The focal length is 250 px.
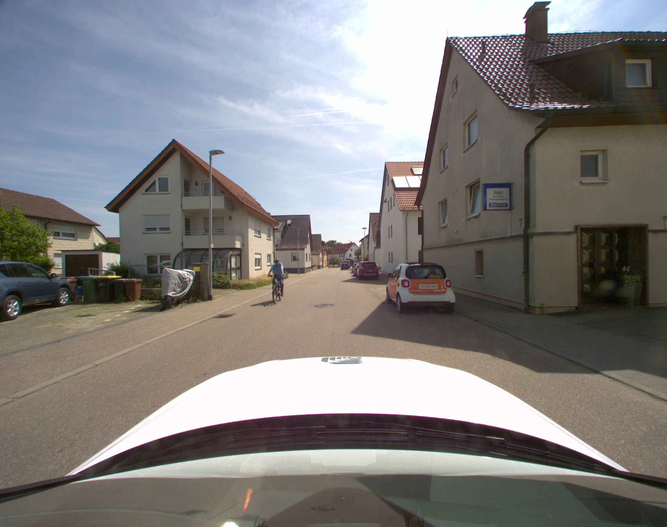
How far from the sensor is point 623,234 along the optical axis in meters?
6.82

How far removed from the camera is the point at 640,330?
4.92 metres

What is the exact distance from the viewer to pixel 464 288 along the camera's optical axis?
10.3 m

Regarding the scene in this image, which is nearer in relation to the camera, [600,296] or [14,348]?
[14,348]

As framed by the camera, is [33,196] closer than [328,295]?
No

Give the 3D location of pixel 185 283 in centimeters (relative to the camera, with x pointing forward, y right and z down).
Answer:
(924, -566, 78)

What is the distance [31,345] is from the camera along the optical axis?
4810 mm

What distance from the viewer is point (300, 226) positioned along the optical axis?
40919mm

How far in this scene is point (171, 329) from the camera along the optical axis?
5943 millimetres

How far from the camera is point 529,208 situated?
6732mm

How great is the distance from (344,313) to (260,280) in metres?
11.9

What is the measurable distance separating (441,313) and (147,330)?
7819 mm

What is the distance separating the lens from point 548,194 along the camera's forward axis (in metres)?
6.55

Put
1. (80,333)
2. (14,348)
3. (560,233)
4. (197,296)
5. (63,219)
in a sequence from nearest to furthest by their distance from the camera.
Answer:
(14,348) < (80,333) < (560,233) < (197,296) < (63,219)

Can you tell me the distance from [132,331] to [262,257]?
16.4 metres

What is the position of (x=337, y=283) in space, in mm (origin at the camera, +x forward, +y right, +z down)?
(18757, -46, 1578)

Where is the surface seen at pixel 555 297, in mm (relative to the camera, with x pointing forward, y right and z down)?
(6543, 5710, 930)

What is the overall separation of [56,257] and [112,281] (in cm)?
2130

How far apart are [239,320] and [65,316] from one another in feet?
18.1

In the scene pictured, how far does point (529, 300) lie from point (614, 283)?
2.51 metres

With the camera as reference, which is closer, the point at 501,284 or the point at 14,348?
the point at 14,348

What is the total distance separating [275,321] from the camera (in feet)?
21.8

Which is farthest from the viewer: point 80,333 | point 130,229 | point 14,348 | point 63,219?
point 63,219
